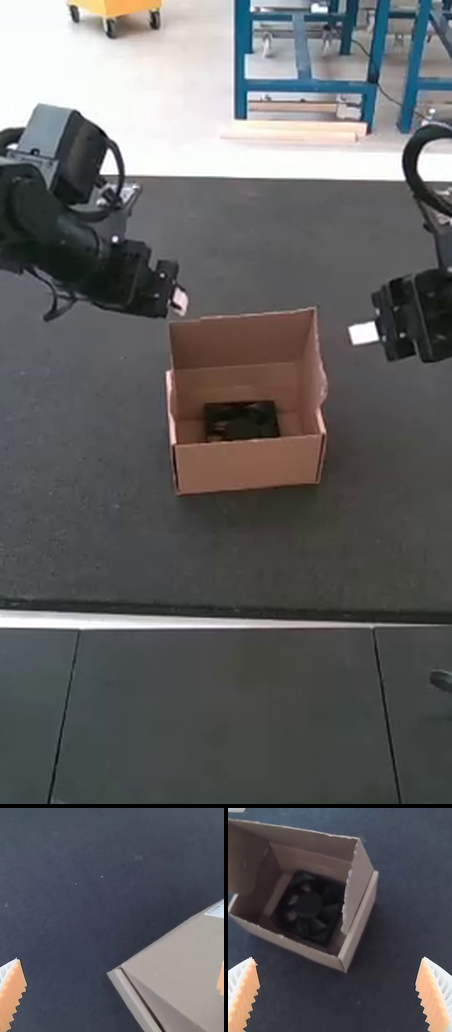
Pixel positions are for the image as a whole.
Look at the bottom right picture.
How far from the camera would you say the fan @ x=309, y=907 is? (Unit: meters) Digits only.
0.379
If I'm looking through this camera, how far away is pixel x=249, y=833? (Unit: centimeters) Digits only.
30.8
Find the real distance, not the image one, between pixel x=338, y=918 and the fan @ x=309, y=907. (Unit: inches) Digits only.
1.9
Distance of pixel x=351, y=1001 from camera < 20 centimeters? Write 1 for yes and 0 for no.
0
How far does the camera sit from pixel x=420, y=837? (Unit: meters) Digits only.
0.455
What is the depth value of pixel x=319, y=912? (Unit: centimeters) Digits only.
37.5
